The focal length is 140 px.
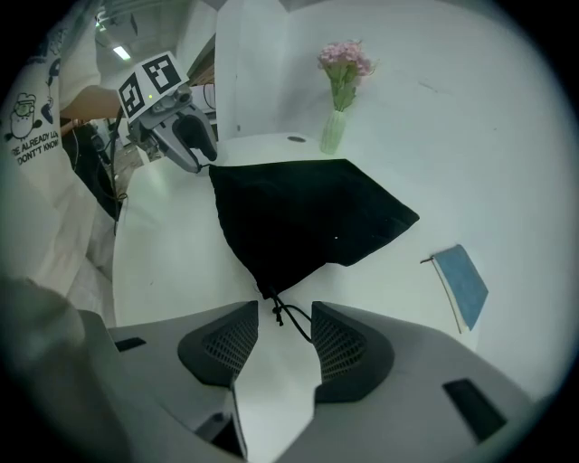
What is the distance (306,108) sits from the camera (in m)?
0.417

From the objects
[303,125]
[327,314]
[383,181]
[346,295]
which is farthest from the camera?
[303,125]

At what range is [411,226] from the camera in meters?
0.218

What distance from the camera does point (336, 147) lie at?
362mm

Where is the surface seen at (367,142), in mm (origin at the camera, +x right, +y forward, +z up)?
(239, 333, 272)

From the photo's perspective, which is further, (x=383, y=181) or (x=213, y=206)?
(x=383, y=181)

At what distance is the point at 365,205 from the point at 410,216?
0.385 feet

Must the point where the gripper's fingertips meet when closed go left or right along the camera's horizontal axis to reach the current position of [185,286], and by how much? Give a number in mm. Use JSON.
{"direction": "left", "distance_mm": 108}

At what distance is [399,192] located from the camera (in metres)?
0.293

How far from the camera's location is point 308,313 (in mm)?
128

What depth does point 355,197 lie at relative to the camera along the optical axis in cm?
24.5

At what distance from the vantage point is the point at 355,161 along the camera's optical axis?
36.7cm

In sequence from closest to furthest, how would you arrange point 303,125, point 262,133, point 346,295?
point 346,295, point 303,125, point 262,133

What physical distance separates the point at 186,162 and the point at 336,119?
0.367 meters

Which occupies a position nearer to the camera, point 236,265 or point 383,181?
point 236,265

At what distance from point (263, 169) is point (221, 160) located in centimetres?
12.2

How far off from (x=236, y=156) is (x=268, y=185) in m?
0.166

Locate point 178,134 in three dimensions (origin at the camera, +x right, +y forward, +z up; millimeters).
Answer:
(-176, 156, 159)

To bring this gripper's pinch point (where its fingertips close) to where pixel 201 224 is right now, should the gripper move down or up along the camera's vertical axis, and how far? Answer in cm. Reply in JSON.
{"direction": "up", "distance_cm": 6.5}

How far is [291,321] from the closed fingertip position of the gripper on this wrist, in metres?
0.039

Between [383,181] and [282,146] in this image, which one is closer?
[383,181]

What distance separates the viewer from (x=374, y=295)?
14.1 centimetres

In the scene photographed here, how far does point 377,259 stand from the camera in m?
0.170

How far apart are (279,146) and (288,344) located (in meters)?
0.459

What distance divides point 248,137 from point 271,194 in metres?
0.354

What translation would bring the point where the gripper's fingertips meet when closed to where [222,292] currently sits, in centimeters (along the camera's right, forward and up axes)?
(-6.3, 2.3, -1.0)

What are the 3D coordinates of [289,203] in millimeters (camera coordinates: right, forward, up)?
(3, 212, 46)
